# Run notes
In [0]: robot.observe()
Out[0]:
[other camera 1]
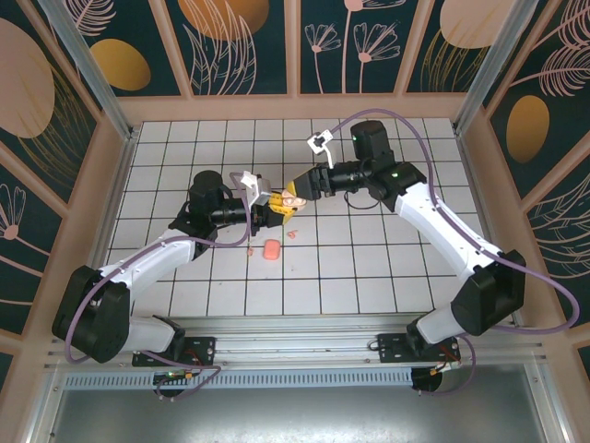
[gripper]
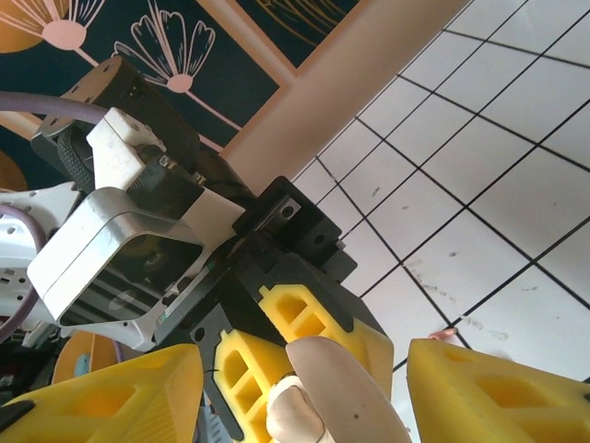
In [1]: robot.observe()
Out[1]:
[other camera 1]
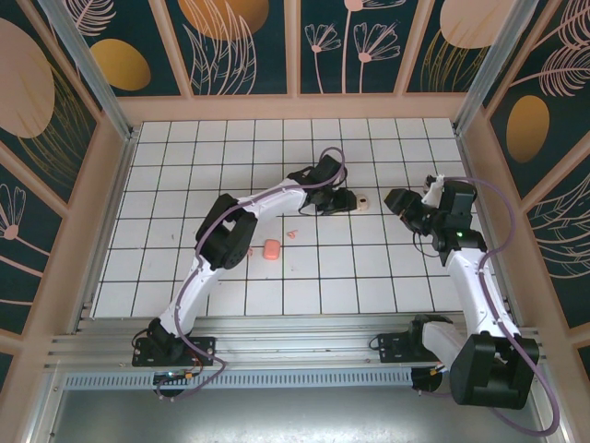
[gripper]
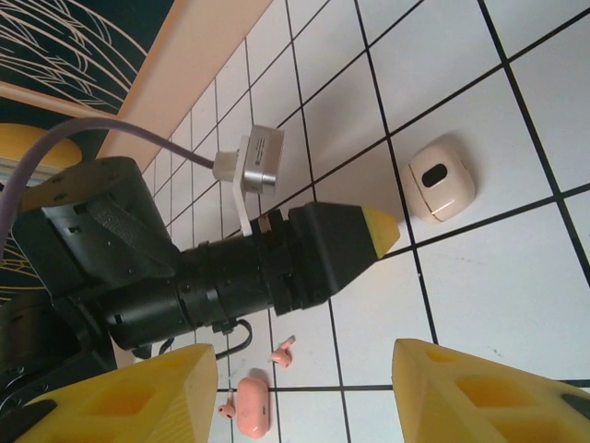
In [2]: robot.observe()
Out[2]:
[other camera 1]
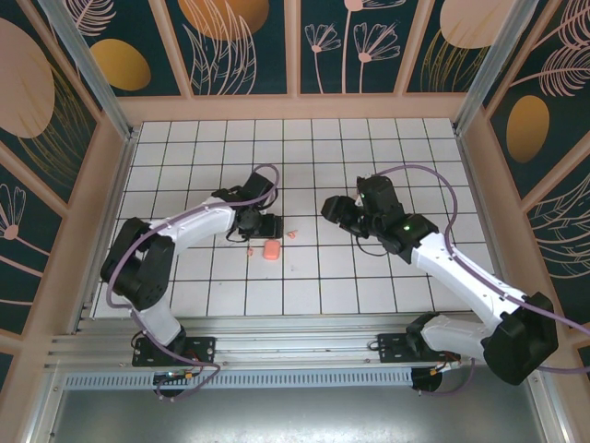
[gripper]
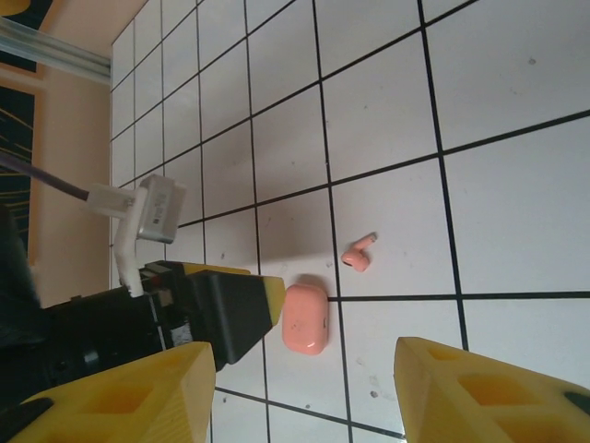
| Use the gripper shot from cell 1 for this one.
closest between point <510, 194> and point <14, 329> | point <14, 329> |
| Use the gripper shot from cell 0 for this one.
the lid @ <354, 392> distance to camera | 95 millimeters |
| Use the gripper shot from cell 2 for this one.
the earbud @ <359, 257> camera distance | 290 millimeters |
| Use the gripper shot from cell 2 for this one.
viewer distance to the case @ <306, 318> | 308 millimeters |
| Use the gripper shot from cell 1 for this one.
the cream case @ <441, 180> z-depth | 245 millimeters |
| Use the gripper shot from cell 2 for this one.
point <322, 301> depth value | 308 millimeters |
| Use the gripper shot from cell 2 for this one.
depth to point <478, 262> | 237 millimeters |
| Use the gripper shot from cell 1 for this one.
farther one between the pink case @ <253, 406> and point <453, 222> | the pink case @ <253, 406> |
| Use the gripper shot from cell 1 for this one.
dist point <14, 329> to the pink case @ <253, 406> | 263 millimeters |
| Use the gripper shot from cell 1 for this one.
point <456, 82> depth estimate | 271 millimeters |
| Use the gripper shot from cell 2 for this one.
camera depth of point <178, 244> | 497 millimeters |
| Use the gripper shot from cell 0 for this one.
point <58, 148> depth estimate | 182 millimeters |
